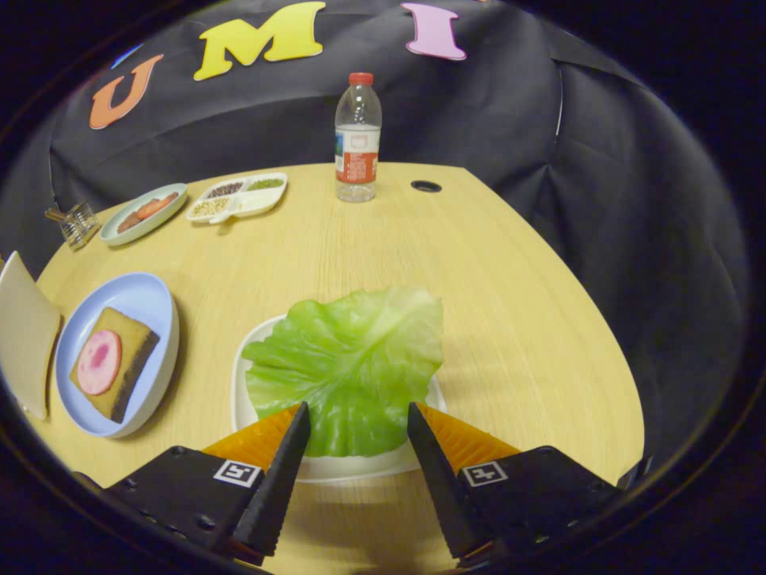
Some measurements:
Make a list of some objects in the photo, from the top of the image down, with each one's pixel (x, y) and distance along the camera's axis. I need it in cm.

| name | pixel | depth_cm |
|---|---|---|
| clear plastic bottle | [358, 116] | 24.6 |
| white divided plate | [245, 203] | 32.4 |

